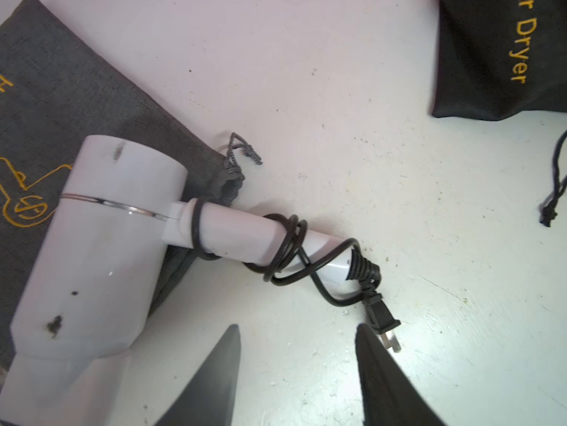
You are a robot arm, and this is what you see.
Measure how far the black pouch at 547,44 is from the gripper's fingertips. No need to be exact.
296 millimetres

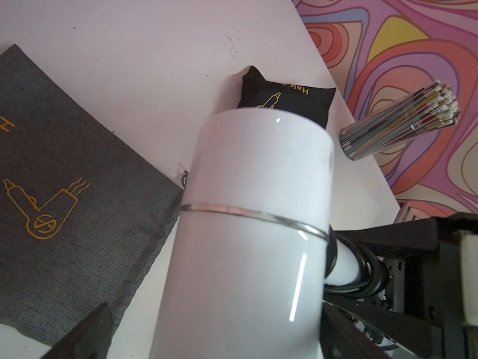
Measure how far the black pouch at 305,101 is from the gripper's fingertips. No need to be exact.
380 millimetres

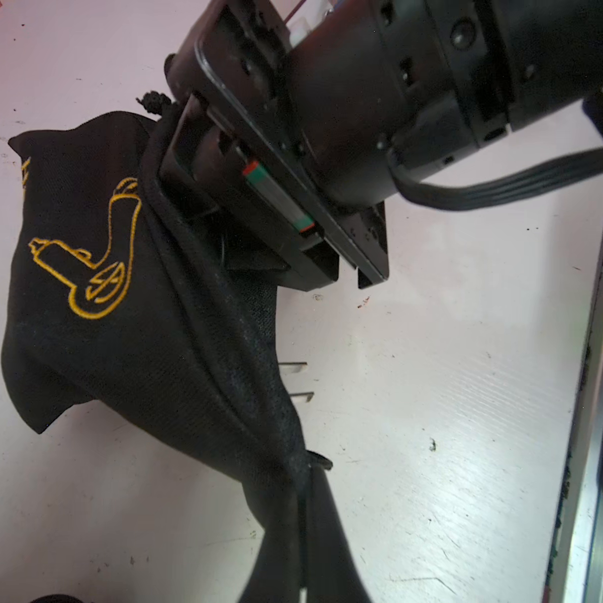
Measure how far the black pouch is from the gripper's fingertips. No need to be exact.
100 millimetres

